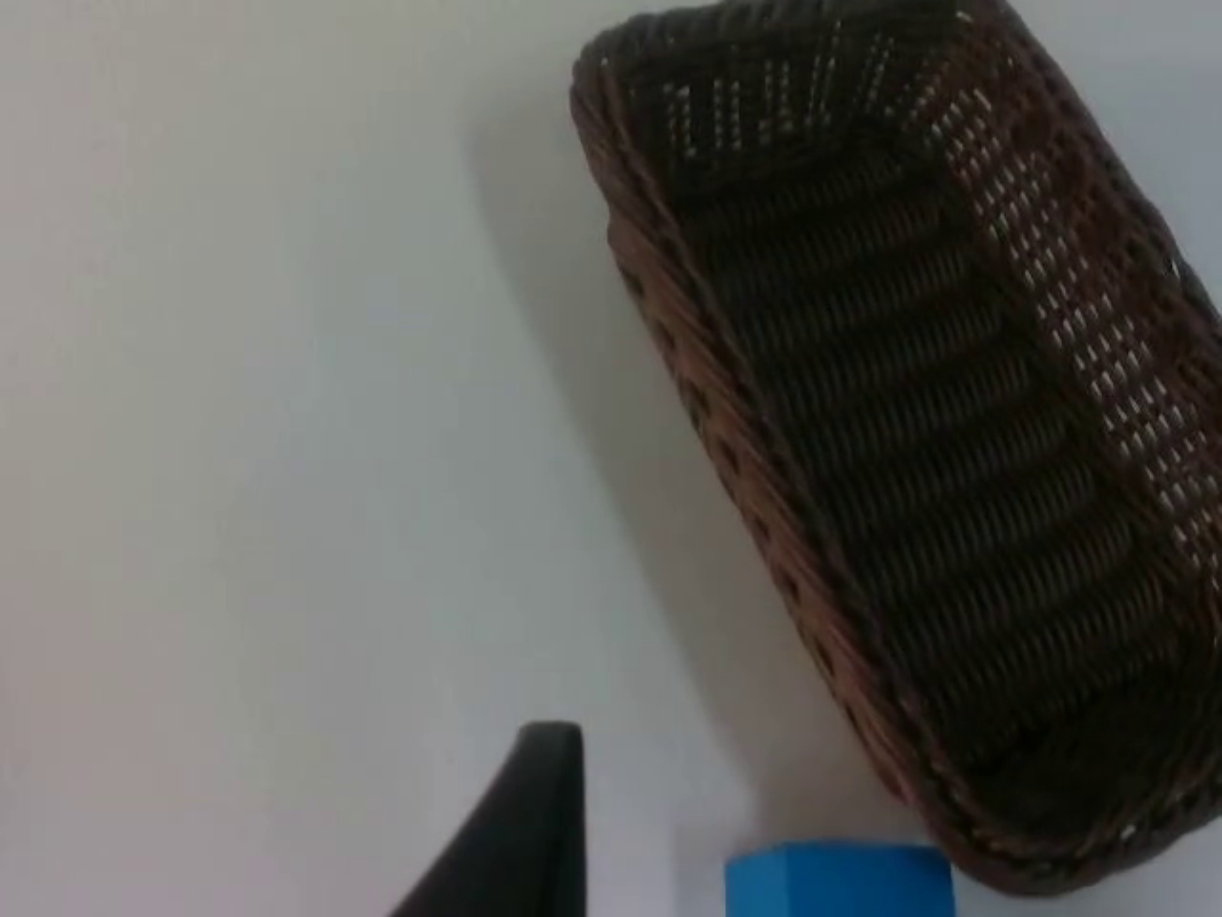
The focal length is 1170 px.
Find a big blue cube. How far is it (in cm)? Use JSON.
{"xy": [837, 885], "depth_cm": 31.6}
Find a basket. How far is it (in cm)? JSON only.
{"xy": [713, 392], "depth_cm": 37.2}
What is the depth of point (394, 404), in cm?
39.5
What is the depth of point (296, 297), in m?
0.402
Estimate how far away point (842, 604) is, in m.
0.334
